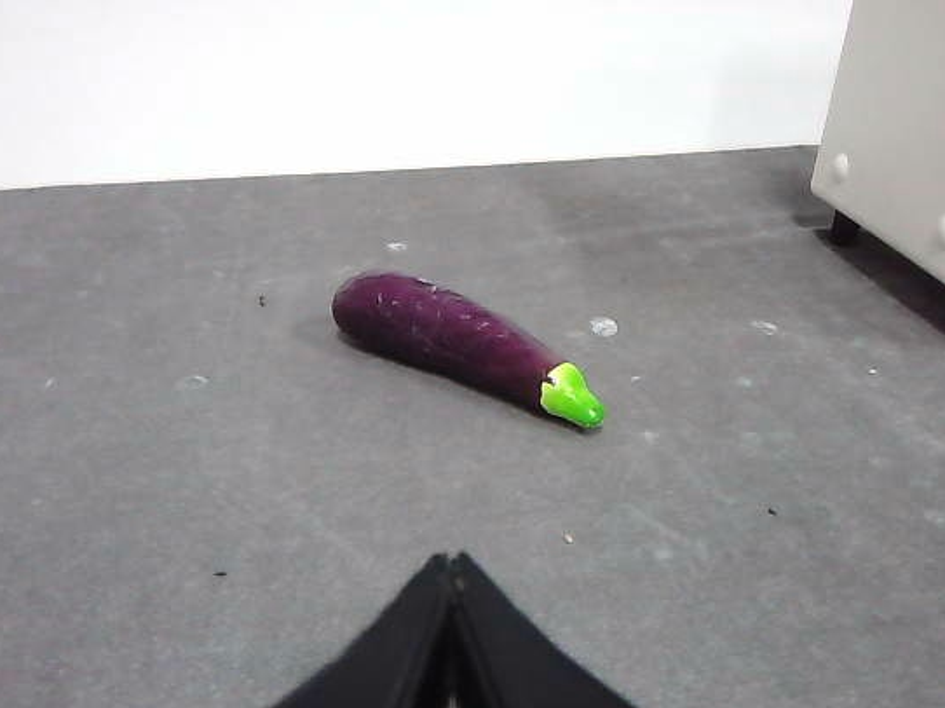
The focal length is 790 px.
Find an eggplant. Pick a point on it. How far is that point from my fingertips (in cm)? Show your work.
Where the fingertips would meet: at (455, 609), depth ≈ 12.3 cm
Eggplant: at (407, 318), depth ≈ 40.2 cm
Ahead = object depth - fingertip depth = 40.2 - 12.3 = 27.9 cm
Right of the fingertips ≈ -2.2 cm
Down from the fingertips ≈ -8.1 cm
Total distance = sqrt(ahead^2 + right^2 + down^2) = sqrt(27.9^2 + (-2.2)^2 + (-8.1)^2) = 29.1 cm
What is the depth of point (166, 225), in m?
0.606
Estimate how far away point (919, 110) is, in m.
0.440
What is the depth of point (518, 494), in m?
0.329
